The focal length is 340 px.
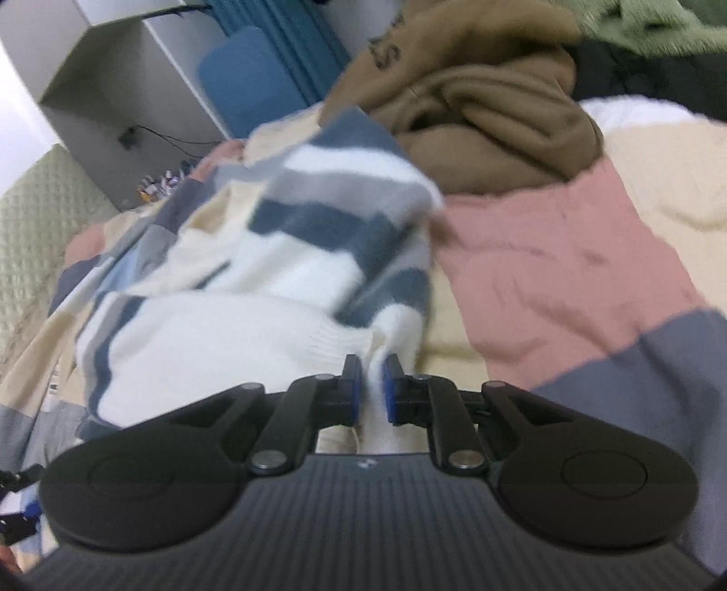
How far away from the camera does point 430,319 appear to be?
21.2 centimetres

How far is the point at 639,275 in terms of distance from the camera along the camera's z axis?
0.157 metres

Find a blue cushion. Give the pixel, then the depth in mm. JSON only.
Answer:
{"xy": [247, 82], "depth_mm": 1241}

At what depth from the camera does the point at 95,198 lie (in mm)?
1037

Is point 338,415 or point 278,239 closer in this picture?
point 338,415

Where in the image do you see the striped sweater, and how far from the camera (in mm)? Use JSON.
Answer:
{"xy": [282, 254], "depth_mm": 264}

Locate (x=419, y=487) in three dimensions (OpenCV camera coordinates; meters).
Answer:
(0.008, 0.035, 0.049)

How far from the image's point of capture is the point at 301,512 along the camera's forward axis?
1.68 inches

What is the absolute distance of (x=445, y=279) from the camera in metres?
0.228

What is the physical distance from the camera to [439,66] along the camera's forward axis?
0.330m

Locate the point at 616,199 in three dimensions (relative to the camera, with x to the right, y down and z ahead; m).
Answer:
(0.190, -0.063, 0.202)

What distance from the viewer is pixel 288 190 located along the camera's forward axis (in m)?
0.293

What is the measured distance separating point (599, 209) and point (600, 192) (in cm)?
1.9

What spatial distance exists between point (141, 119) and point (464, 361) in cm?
184.1

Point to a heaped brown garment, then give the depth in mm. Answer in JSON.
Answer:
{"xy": [477, 113], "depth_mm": 293}

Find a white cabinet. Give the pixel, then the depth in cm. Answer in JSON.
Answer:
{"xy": [113, 82], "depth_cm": 107.4}

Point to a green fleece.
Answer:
(658, 22)

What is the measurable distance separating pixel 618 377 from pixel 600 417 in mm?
24

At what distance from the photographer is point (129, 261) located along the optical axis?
2.030 ft

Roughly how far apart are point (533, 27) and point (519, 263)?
0.288m

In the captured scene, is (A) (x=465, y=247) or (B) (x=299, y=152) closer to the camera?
(A) (x=465, y=247)

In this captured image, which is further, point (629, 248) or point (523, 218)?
point (523, 218)
